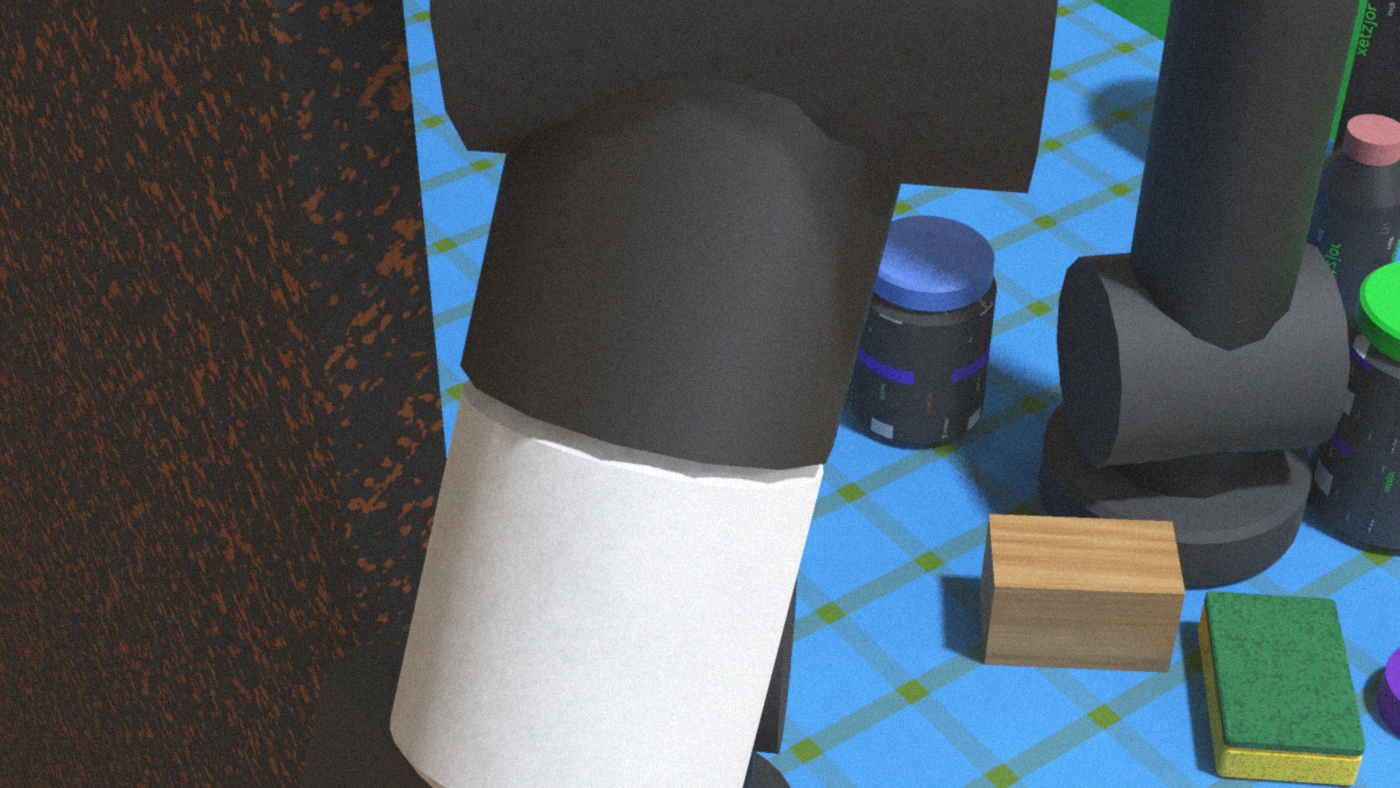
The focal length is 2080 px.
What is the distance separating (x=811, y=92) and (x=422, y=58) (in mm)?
1127

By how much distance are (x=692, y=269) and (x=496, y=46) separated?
0.037m

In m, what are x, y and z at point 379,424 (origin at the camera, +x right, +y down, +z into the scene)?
(-0.052, 0.005, 0.341)

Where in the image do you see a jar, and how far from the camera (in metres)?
[926, 333], 1.005 metres

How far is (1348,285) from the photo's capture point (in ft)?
3.699

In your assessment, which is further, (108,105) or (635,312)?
(108,105)

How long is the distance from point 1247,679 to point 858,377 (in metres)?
0.254

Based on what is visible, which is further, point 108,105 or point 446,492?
point 108,105

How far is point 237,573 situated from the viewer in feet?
1.388

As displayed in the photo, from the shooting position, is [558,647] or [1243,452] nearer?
[558,647]

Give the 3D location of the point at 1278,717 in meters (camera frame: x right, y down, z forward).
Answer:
(0.245, 0.137, 0.883)

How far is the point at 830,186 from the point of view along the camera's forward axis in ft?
0.870

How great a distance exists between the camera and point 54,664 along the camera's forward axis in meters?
0.676

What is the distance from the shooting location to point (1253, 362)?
0.921 meters

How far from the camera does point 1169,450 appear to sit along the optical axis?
0.943 m

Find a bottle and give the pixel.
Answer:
[1359,204]

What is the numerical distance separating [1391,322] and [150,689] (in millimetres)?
605

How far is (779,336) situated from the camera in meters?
0.268

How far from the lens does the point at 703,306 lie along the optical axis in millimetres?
264
